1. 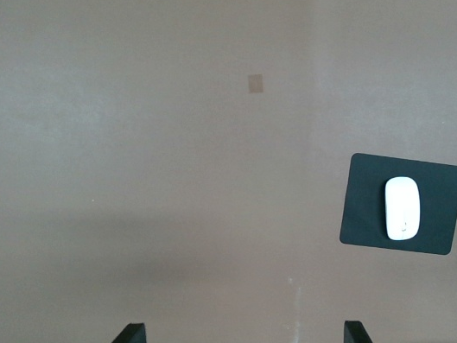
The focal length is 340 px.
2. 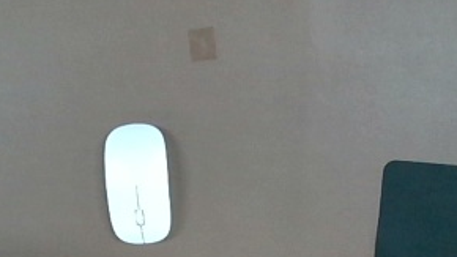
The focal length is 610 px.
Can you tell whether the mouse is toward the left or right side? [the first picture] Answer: right
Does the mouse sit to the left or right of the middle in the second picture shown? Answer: left
